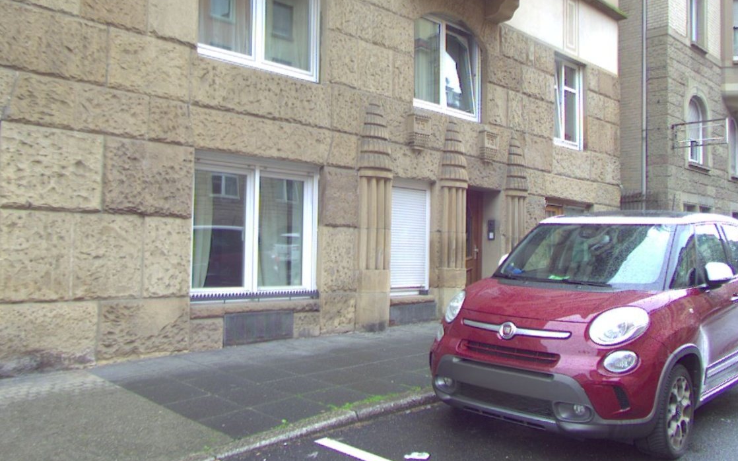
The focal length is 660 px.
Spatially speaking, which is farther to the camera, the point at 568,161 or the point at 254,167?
the point at 568,161

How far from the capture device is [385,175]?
30.2ft

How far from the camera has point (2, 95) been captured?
220 inches

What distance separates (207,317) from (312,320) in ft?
5.20

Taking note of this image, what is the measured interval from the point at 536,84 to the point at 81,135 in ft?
29.5

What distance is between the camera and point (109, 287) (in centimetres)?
635

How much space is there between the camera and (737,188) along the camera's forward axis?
21.6 metres

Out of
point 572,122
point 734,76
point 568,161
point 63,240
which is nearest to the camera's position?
point 63,240

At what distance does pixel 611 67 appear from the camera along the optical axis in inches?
598

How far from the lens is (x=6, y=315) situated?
220 inches

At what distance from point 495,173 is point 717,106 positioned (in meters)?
12.0

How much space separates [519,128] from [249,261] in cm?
636

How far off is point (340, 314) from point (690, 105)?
546 inches

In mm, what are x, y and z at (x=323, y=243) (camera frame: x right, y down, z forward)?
(-618, 163, 8632)

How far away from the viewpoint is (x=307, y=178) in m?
8.69

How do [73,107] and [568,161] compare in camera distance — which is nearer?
[73,107]

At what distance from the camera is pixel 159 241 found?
6.80 m

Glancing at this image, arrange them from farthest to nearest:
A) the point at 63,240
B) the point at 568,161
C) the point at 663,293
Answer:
the point at 568,161 > the point at 63,240 > the point at 663,293

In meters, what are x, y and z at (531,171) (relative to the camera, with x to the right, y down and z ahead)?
(2.94, -1.06, 12.52)

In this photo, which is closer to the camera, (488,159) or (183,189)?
(183,189)

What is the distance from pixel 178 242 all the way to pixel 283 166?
1.88 m

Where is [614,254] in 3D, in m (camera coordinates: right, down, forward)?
(2.65, 0.25, 7.59)

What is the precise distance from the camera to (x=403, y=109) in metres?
9.77
